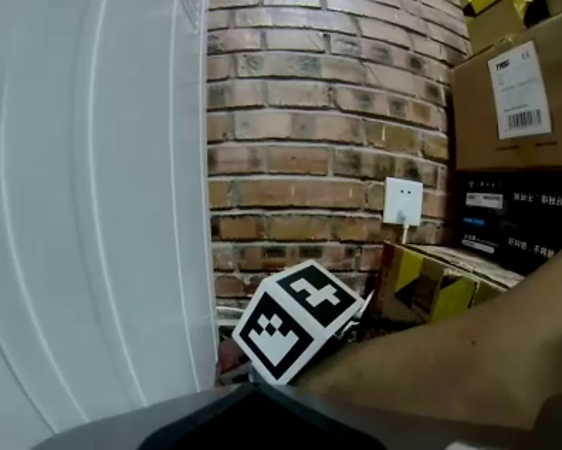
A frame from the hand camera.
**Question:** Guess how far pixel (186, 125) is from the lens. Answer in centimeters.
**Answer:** 17.2 cm

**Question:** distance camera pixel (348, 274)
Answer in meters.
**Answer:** 0.426 m

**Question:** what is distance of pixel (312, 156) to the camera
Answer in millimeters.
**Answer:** 400 mm

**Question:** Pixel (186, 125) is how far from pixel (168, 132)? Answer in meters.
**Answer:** 0.043 m

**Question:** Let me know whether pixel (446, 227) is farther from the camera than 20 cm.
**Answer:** Yep

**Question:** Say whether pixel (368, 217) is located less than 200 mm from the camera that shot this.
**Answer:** Nope

